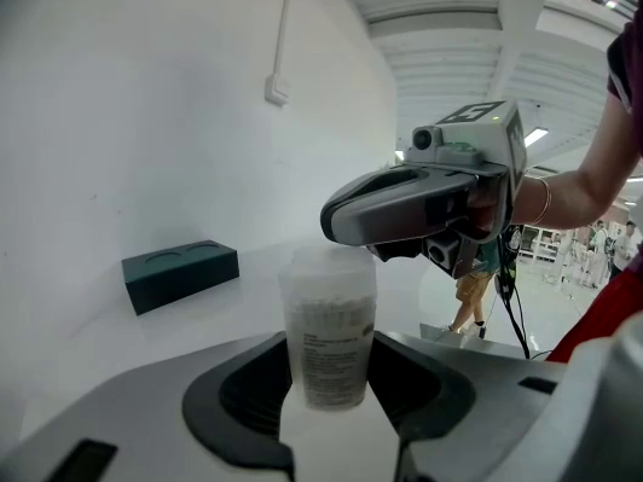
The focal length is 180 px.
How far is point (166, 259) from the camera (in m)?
0.31
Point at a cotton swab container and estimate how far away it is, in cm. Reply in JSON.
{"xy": [331, 335], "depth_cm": 7.4}
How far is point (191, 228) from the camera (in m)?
0.42
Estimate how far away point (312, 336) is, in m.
0.07
